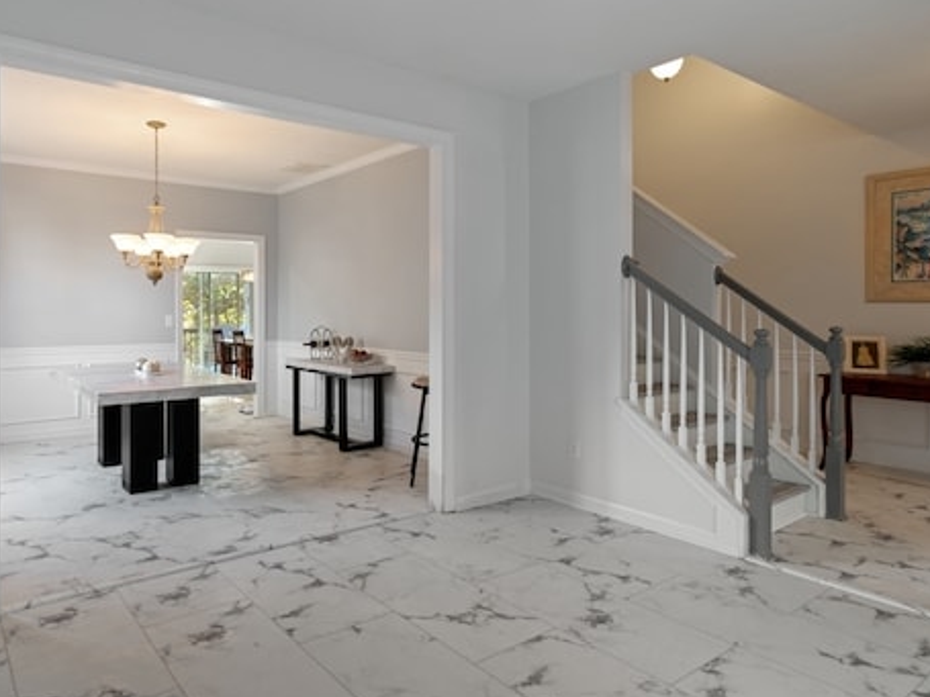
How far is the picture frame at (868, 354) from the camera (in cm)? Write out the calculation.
Edge pixels: (845, 354), (887, 354)
Physical span: about 30.8 cm
Span in pixels = 887 - 845 = 42 px
Focal length: about 660 px
Depth = focal length * physical span / span in pixels = 660 * 30.8 / 42 = 484.0 cm
